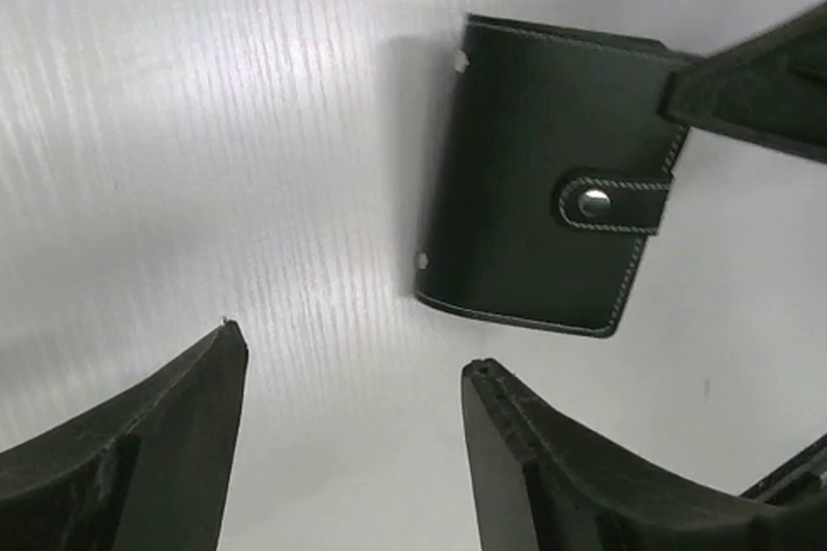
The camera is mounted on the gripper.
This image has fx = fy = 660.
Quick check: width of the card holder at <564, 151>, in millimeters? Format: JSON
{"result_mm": 79}

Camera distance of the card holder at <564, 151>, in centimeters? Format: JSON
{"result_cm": 22.6}

